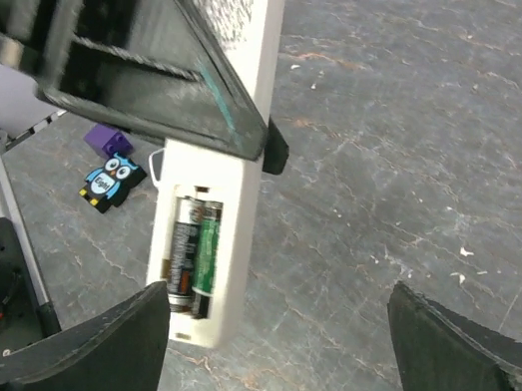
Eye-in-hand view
**How far does the hand have to reach forward to get level with the slim dark-green battery @ (210, 224)?
A. 5.5 cm
B. 2.6 cm
C. 1.2 cm**
B

**Relative to the hand, does the slim dark-green battery @ (210, 224) fall on the left or right?
A. left
B. right**
A

